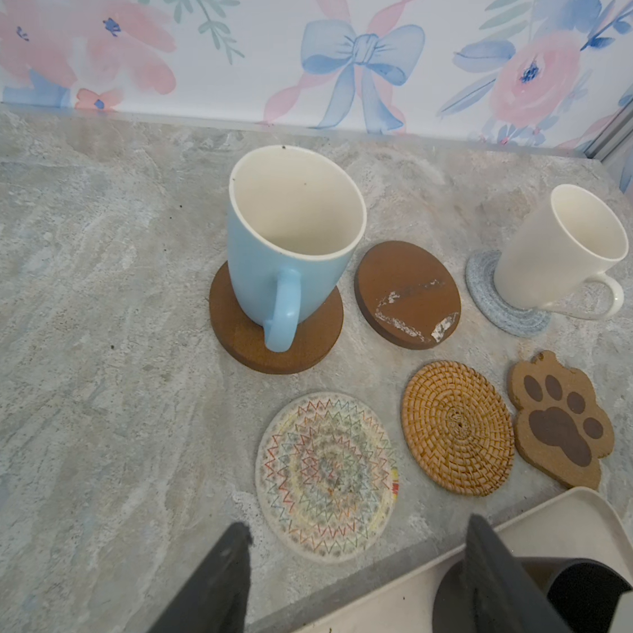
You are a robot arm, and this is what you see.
Need the left-right offset of the plain brown disc near [407, 290] wrt the fingertips. (Unit: cm) 6 cm to the right
Need the left-right offset of the light blue cup near [298, 212] wrt the fingertips. (Unit: cm) 3 cm to the left
Need the left-right offset of the rattan coaster near [456, 416] wrt the fingertips. (Unit: cm) 9 cm to the right
How far forward, along the gripper's axis, is the rattan coaster near [456, 416] from the tips of the jaws (cm)? 19 cm
How far ahead of the fingertips is the plain brown disc near [407, 290], measured along the gripper's pointing direction (cm)? 27 cm
Give the along-axis distance from the fingertip plane to the light blue cup near [298, 212]. (Unit: cm) 21 cm
